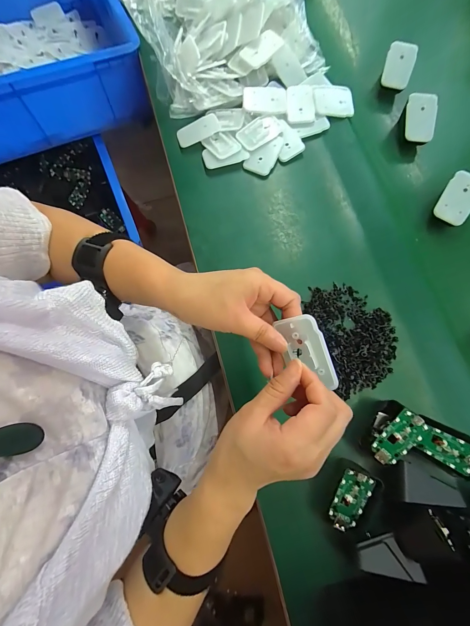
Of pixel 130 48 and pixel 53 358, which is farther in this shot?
pixel 130 48

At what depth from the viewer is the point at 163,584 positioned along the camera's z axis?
0.751ft

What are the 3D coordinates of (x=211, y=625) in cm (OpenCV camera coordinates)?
(-4.6, 59.6, 51.9)

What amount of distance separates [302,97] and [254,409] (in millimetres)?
463

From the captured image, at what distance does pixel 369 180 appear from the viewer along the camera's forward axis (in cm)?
40.2

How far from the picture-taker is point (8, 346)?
152 millimetres

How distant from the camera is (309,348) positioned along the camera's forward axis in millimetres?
228

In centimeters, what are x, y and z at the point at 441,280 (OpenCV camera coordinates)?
(29.8, -4.8, 39.5)

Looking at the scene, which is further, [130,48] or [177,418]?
[130,48]

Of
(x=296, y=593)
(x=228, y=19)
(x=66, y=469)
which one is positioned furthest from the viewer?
(x=228, y=19)

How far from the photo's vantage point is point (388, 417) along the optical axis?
31.3 centimetres

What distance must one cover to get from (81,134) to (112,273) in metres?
0.503

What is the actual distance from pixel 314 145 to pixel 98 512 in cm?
50.0

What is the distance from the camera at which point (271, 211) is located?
40.3cm

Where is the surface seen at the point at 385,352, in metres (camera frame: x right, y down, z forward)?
(0.190, 0.050, 0.344)

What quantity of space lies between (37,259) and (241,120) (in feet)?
1.163

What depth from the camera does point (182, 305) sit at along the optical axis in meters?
0.222

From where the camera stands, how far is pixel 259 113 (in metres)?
0.419

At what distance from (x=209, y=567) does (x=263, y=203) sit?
1.375ft

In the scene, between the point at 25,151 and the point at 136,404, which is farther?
the point at 25,151

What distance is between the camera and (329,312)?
36.3 cm

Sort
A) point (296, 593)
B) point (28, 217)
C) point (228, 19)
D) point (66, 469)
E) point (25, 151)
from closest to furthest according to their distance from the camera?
1. point (66, 469)
2. point (28, 217)
3. point (296, 593)
4. point (228, 19)
5. point (25, 151)

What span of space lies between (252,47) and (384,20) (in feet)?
2.290
